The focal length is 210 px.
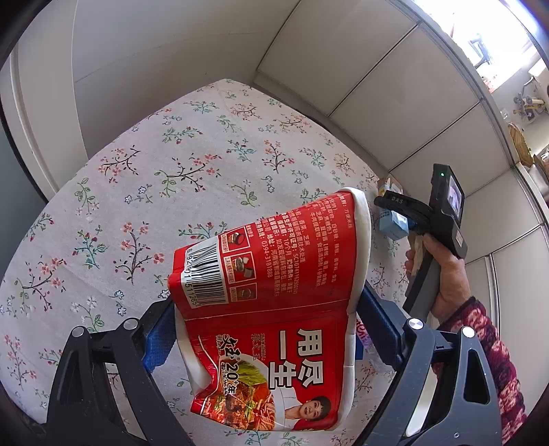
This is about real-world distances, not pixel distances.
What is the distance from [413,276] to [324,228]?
0.725 ft

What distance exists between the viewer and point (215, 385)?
0.074 meters

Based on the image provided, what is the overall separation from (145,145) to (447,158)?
42.84 inches

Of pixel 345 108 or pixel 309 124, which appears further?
pixel 345 108

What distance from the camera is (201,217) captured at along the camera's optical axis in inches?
8.40

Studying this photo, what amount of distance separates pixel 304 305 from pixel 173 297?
0.058m

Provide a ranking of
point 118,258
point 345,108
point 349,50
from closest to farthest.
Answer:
point 118,258 < point 349,50 < point 345,108

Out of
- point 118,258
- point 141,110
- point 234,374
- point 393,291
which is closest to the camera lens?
point 234,374

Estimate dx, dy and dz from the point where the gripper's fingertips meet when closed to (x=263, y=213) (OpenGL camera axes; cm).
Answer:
(-1.4, 4.8, -12.1)

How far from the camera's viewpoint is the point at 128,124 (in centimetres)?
34.4

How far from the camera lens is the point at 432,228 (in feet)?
0.671

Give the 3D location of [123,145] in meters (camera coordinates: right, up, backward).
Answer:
(-0.185, 0.096, -0.195)

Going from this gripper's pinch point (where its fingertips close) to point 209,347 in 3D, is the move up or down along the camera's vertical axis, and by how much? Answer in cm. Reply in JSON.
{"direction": "down", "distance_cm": 2.3}

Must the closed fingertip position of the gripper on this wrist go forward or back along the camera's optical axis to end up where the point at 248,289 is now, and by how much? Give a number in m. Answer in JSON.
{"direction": "back", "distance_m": 0.048}

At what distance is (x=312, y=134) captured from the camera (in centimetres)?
35.6

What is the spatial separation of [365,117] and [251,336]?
940 mm

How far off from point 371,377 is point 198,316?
287mm

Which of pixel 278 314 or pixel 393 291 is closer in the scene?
pixel 278 314

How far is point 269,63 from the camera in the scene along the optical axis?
2.389 feet

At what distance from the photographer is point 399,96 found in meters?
0.619

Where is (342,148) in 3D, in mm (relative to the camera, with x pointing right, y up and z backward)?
(135, 153, -388)

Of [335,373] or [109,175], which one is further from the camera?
[109,175]

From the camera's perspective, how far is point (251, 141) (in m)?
0.283

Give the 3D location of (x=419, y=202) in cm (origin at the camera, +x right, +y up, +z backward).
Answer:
(18.5, 2.8, -22.5)

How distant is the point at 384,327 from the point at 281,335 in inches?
1.79

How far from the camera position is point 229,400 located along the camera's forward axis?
6.9 cm

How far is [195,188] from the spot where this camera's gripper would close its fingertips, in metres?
0.147
